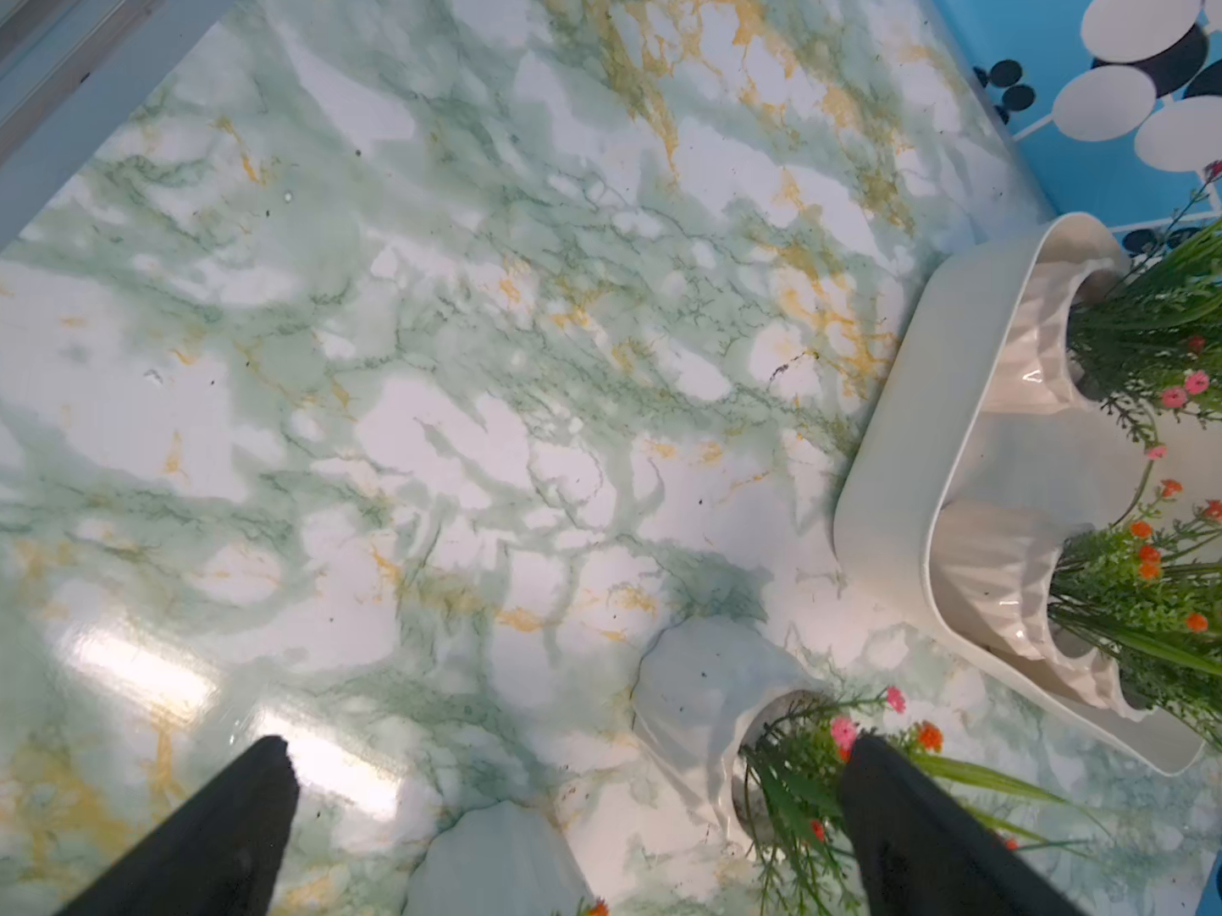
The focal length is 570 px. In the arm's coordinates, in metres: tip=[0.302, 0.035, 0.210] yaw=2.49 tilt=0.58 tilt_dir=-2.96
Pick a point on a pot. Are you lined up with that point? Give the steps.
Pot: pixel (712, 698)
Going straight down, the gripper lands at: (393, 539)
Offset right in the image ≈ 0.141 m
Offset up in the image ≈ -0.075 m
Image right, in the arm's axes = (cos(yaw), sin(yaw)) = (cos(2.49), sin(2.49)) = (-0.795, 0.606)
Image up, in the arm's axes = (-sin(yaw), cos(yaw)) = (-0.606, -0.795)
Move = offset right × image right + offset up × image up = 0.141 × (-0.795, 0.606) + (-0.075) × (-0.606, -0.795) = (-0.067, 0.145) m
Goal = tip + move = (0.302, 0.035) + (-0.067, 0.145) = (0.235, 0.180) m
Length of the move = √((-0.067)² + 0.145²) = 0.160 m
Lined up (within 0.02 m)? 0.160 ≥ 0.02, so no
